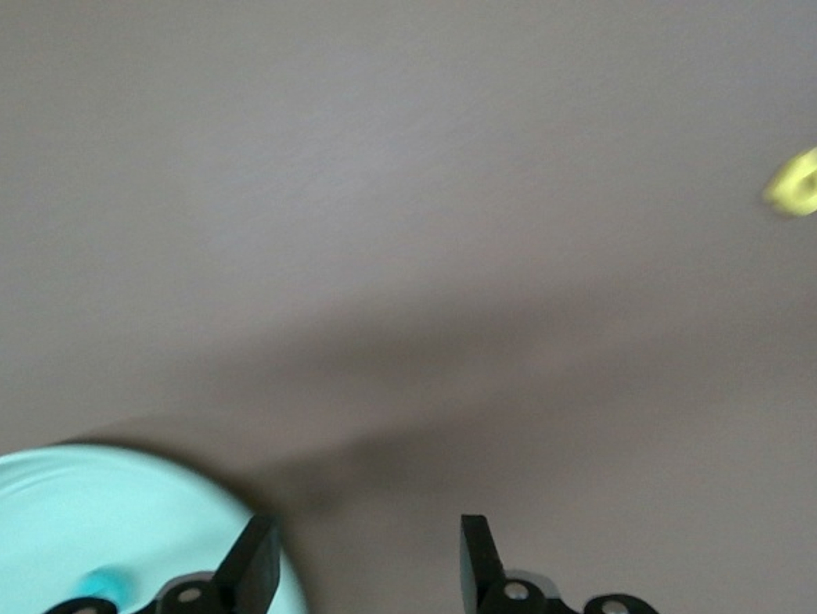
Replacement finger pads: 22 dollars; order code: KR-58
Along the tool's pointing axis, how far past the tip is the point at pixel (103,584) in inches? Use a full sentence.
Along the tool axis, the point at pixel (103,584) sits beyond the tool tip by 3.4 inches.
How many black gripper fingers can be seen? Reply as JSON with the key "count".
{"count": 2}
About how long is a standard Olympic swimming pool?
50 metres
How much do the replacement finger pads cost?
The replacement finger pads cost 22 dollars.
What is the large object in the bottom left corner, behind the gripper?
It is a round, pale teal plate or dish.
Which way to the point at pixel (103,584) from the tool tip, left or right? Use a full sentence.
To center on the point at pixel (103,584), the arm must translate left.
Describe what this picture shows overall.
A gripper with black fingers is over a plain grey surface with soft shadows on it. A pale teal round dish with a small blurry blue thing on it is partly in view at the lower left, and a small yellow object is cut off by the right edge.
